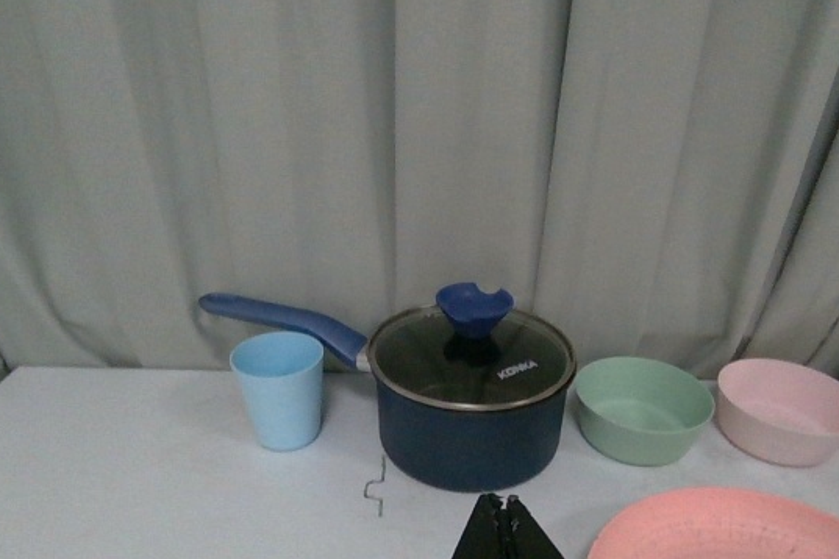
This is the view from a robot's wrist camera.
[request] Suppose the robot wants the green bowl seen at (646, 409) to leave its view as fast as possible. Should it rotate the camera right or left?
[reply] left
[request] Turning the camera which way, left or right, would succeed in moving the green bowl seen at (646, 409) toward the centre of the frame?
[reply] right
